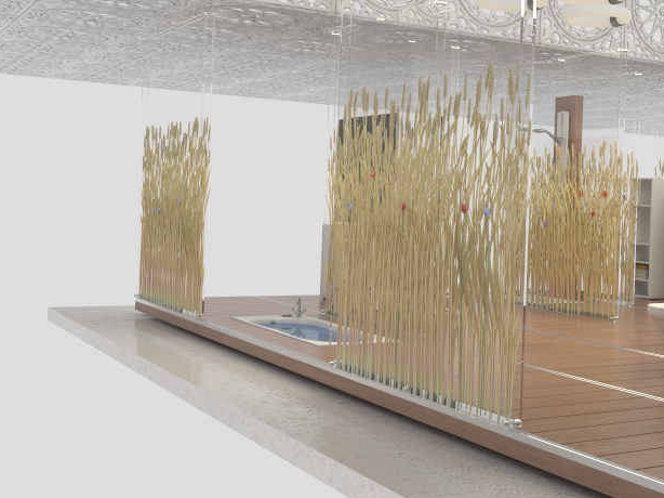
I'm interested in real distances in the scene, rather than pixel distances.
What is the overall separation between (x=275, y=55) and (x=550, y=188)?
12.9ft

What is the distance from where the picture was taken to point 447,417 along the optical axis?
4.90 m

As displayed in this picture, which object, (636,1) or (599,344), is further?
(636,1)

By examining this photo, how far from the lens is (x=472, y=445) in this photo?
15.8 ft

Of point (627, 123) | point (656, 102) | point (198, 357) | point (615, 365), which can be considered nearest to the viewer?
point (615, 365)

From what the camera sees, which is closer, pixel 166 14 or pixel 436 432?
pixel 436 432

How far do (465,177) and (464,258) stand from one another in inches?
15.9

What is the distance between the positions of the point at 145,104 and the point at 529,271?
432cm

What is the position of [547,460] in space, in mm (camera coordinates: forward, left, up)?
(4203, -945, -924)

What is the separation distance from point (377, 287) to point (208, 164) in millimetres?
3173

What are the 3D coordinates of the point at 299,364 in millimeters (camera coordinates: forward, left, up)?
(6451, 217, -764)

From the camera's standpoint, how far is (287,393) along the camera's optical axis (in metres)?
6.02

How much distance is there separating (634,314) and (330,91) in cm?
388

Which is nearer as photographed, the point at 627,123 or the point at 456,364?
the point at 456,364

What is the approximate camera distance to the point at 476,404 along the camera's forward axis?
4.64 metres

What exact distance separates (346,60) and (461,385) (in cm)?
221

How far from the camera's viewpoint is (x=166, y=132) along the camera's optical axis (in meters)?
9.02

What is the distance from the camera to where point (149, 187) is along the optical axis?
9449 mm

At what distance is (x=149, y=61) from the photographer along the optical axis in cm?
953

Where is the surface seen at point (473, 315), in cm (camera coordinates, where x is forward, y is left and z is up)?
(467, -69, -32)

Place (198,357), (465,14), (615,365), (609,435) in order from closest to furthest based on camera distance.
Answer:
(609,435), (465,14), (615,365), (198,357)

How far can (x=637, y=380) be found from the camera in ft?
19.2

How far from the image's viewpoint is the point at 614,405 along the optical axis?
5076mm
